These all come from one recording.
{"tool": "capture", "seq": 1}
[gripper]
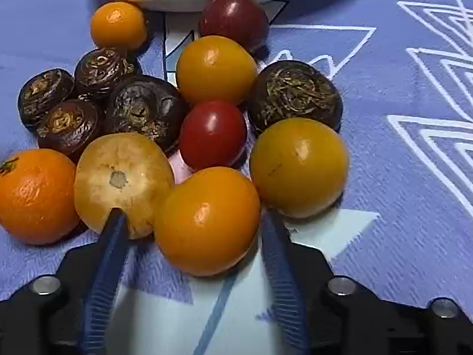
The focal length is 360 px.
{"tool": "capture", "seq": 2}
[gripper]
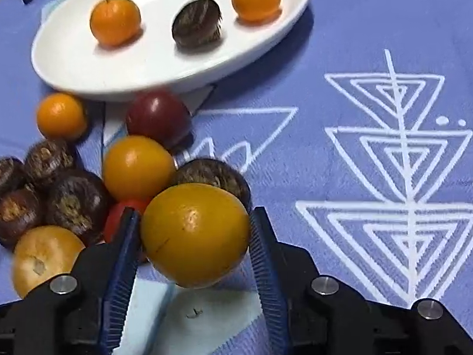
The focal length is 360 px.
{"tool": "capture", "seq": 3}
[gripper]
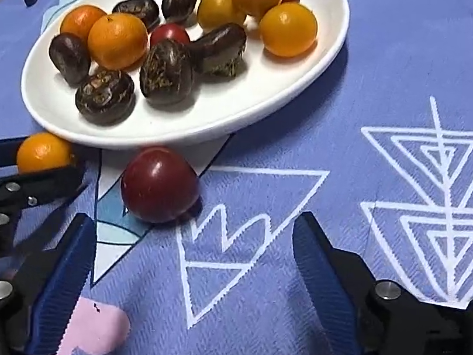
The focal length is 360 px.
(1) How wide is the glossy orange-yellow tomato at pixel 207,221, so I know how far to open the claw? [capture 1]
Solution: 1.4 inches
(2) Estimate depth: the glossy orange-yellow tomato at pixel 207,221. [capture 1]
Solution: 4.5 inches
